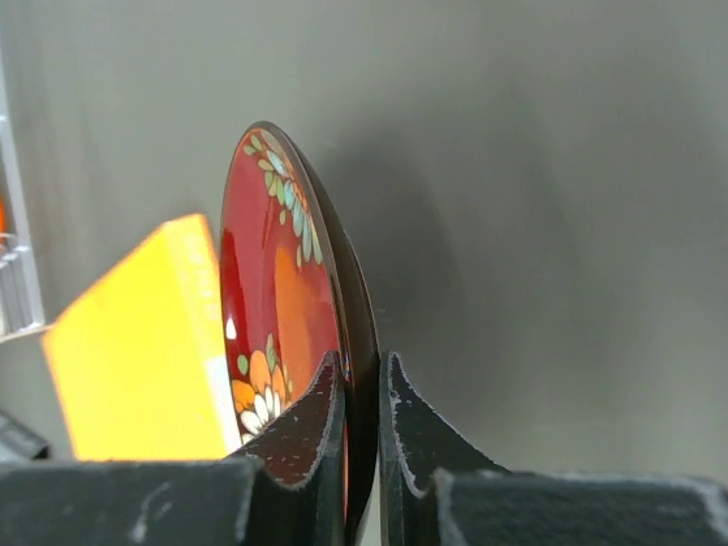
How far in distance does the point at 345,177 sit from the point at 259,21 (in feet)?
0.336

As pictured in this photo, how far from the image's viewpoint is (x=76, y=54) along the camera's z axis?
0.394m

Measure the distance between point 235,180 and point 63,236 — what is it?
28.7cm

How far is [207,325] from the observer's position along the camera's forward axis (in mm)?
292

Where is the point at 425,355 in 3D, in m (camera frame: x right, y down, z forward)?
(0.026, 0.035, 0.219)

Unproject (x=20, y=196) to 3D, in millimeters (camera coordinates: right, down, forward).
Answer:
(-309, -69, 467)

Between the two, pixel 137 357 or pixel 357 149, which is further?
pixel 137 357

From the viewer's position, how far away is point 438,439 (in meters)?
0.083

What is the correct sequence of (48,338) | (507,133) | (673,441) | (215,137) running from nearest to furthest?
(673,441)
(507,133)
(215,137)
(48,338)

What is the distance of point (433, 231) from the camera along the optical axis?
214mm

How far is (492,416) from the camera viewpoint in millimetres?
200

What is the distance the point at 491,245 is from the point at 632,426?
0.081 metres

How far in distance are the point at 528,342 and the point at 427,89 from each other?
0.110m

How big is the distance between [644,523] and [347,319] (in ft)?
0.310

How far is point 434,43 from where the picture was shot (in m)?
0.209

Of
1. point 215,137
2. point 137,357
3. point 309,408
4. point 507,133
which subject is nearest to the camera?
point 309,408

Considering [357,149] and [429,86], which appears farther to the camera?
[357,149]

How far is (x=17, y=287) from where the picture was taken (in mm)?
480

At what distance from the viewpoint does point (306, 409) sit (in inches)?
3.86

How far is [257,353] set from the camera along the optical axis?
0.224 meters

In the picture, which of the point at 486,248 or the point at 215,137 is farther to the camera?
the point at 215,137

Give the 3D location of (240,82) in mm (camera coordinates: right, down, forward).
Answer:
(-67, -103, 283)

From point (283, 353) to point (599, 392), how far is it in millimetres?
117
